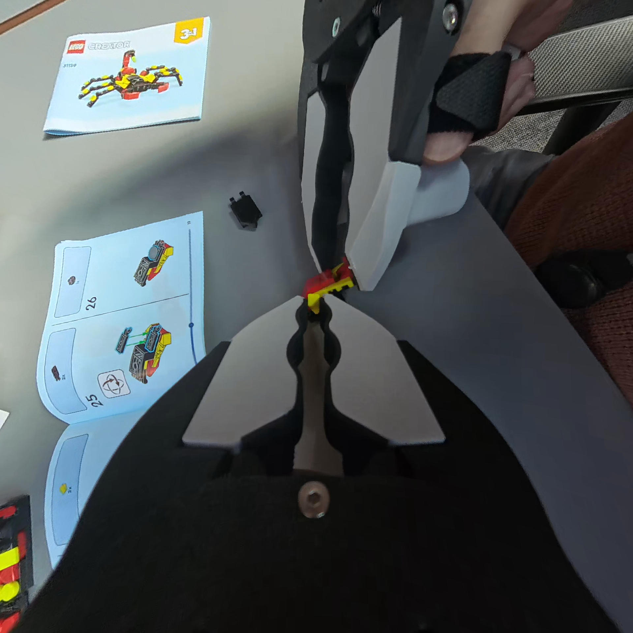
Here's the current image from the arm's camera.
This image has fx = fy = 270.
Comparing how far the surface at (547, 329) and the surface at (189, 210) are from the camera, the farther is the surface at (189, 210).
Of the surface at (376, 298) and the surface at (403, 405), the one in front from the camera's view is the surface at (403, 405).
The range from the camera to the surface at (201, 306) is 17 cm.
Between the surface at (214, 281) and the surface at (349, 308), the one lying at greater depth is the surface at (214, 281).
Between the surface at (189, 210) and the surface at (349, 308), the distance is 15 cm.
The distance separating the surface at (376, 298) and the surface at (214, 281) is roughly 11 cm.
